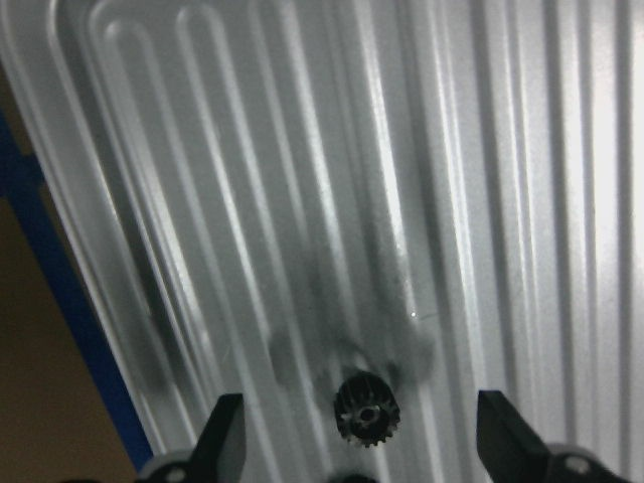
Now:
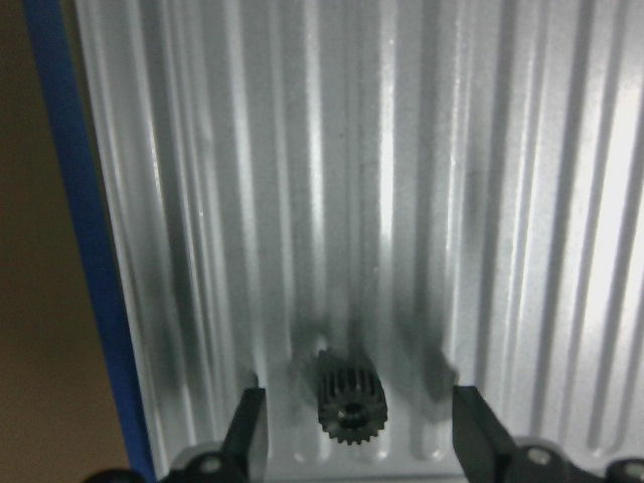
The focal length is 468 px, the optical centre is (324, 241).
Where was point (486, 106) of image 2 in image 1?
[426, 264]
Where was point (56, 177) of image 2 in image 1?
[86, 373]
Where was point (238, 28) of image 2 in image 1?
[211, 243]
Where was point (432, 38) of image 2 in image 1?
[370, 223]
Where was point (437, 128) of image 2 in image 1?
[388, 287]
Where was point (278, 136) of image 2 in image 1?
[259, 315]
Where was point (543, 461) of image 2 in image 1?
on the gripper
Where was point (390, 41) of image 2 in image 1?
[336, 231]
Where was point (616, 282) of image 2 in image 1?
[566, 376]
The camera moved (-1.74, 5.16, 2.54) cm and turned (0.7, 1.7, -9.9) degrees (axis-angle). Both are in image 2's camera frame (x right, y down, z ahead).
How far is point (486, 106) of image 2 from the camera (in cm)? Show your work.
Match in image 1: (426, 264)
Lens distortion: small
With the camera's turn undone = (426, 264) rotated by (-0.7, -1.7, 9.9) degrees = (406, 285)
Disparity in y = 285 - 106 = 179 px
Pixels from centre = 285 - 241 = 44 px
Depth = (focal length * move down - pixels from centre * move ahead) / disparity = (468 * 5.16 - 44 * 2.54) / 179 = (2414.88 - 111.76) / 179 = 2303.12 / 179 = 12.9 cm
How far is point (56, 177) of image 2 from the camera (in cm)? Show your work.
Match in image 1: (86, 373)
Lens distortion: small
With the camera's turn undone = (86, 373) rotated by (-0.7, -1.7, 9.9) degrees = (47, 336)
Disparity in y = 336 - 177 = 159 px
Pixels from centre = 336 - 241 = 95 px
Depth = (focal length * move down - pixels from centre * move ahead) / disparity = (468 * 5.16 - 95 * 2.54) / 159 = (2414.88 - 241.3) / 159 = 2173.58 / 159 = 13.7 cm
